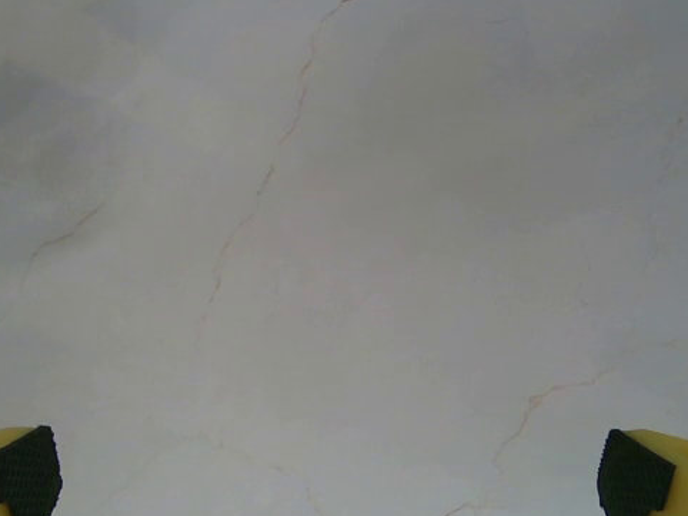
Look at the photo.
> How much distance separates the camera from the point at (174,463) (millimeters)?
About 285 millimeters.
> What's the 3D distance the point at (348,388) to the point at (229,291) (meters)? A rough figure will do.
About 0.08 meters.
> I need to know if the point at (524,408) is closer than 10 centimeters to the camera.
Nope.
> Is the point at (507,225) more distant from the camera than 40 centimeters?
Nope.
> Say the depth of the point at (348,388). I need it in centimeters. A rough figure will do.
About 25 centimeters.
